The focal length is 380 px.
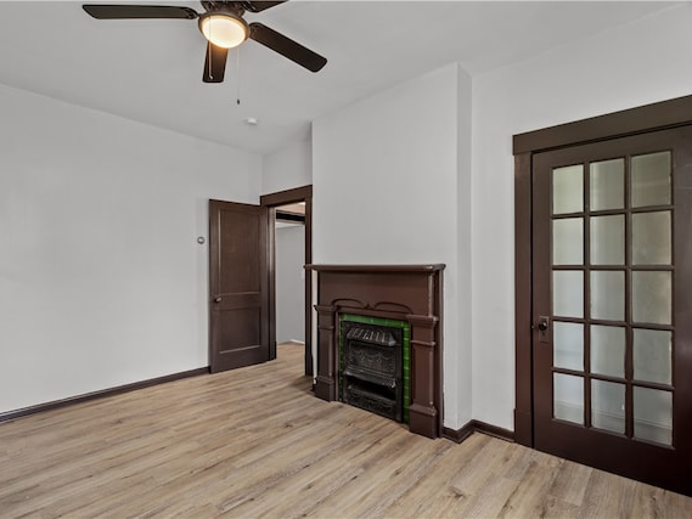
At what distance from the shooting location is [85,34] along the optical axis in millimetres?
2516

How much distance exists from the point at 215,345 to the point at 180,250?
1245mm

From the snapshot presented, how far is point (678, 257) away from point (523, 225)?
885mm

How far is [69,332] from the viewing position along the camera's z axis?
3.60m

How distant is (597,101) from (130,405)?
460cm

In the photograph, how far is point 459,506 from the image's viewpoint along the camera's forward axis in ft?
7.05

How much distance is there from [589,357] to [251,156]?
175 inches

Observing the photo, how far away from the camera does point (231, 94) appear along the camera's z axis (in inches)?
136

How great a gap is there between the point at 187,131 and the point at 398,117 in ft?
8.37

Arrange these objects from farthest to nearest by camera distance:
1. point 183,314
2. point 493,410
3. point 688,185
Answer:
point 183,314, point 493,410, point 688,185

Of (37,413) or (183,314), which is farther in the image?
(183,314)

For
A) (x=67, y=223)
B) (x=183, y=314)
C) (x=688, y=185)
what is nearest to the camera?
(x=688, y=185)

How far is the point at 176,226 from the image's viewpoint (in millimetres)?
4442

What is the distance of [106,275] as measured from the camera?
385 cm

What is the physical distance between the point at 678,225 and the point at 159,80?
385 cm

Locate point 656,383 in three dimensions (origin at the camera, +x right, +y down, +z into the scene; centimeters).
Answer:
(190, 76, 240)

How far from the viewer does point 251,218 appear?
16.7 feet

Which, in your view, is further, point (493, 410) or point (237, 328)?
point (237, 328)

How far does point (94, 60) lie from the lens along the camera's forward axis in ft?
9.30

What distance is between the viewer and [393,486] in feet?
7.65

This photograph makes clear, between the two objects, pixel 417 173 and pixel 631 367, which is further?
pixel 417 173

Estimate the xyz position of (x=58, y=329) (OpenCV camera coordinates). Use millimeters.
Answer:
(-2712, 666, 3529)

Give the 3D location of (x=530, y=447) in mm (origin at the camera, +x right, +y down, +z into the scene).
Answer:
(1344, 1374, 2822)
